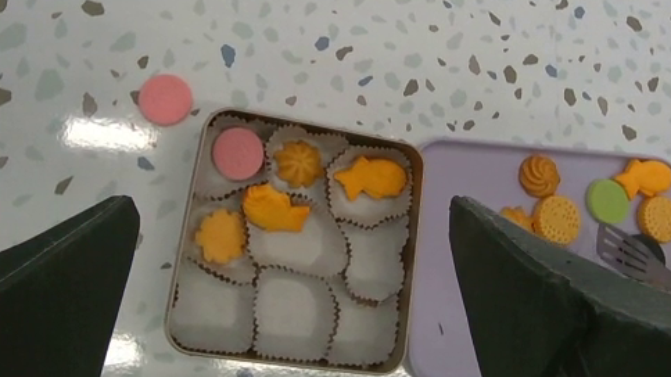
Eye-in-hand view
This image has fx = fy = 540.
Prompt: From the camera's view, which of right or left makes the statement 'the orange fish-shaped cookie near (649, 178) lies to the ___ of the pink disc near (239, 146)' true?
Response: Right

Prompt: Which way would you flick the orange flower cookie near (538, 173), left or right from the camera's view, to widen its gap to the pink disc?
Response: Right

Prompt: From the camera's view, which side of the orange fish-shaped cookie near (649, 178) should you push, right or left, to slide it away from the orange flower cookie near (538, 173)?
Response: Left

